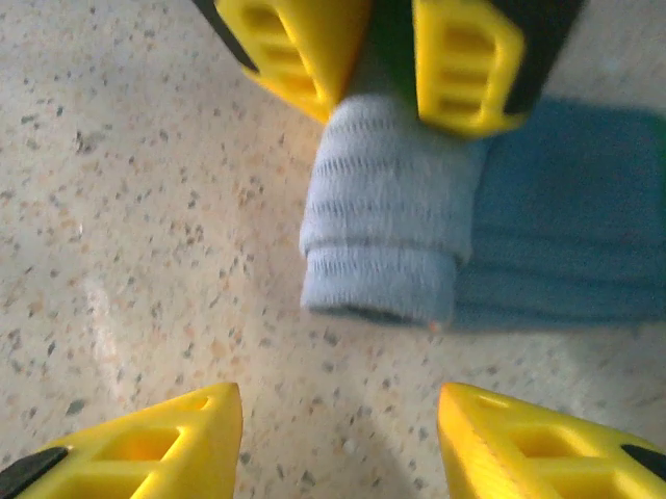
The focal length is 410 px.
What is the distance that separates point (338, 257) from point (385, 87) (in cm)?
4.6

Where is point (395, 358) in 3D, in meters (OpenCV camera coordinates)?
(0.018, 0.031, 0.120)

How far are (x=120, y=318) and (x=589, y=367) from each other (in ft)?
0.462

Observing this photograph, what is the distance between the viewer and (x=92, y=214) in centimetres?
13.0

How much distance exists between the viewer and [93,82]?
0.147 meters

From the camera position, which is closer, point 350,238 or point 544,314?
point 350,238

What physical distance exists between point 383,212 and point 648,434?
0.102 m

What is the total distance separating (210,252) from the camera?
0.419 ft

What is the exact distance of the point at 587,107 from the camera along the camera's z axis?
144 mm

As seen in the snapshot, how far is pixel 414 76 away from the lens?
0.345 feet

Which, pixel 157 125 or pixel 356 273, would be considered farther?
pixel 157 125

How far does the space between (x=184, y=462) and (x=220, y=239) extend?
78 millimetres

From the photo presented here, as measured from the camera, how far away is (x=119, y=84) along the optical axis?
147 mm

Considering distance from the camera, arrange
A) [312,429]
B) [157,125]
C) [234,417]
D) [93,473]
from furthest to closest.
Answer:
[157,125], [312,429], [234,417], [93,473]

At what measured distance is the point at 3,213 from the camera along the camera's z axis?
0.421 ft

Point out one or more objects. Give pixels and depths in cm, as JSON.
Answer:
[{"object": "roll", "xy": [383, 218], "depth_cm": 9.5}, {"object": "sock", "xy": [567, 229], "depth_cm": 12.7}]

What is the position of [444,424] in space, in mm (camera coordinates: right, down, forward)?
(24, 38, 89)

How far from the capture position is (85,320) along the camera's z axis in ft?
0.389
